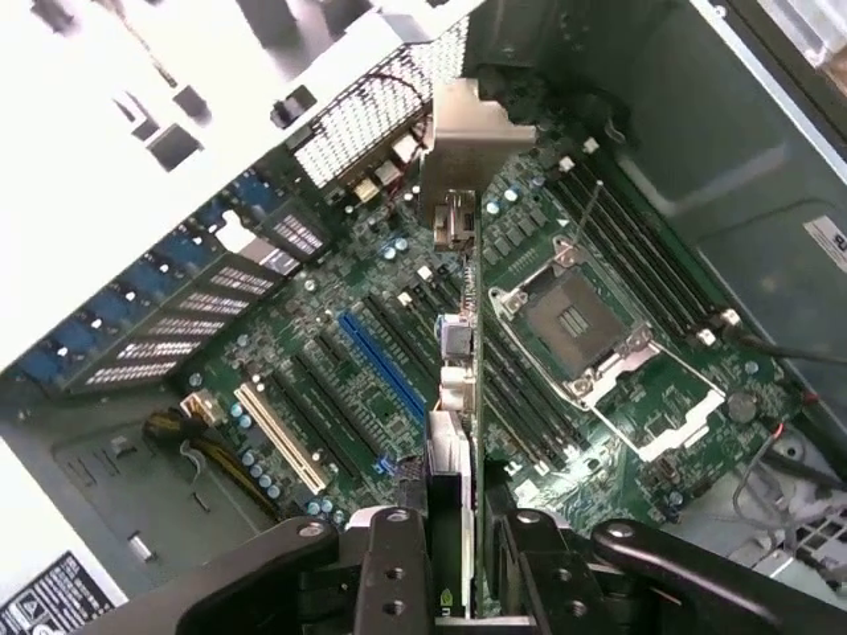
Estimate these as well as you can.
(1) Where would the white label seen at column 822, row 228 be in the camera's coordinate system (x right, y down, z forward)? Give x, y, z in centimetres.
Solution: 18.6, -4.4, 23.9
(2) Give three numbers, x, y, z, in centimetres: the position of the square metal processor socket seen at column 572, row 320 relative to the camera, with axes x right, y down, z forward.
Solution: 10.0, -0.2, 34.6
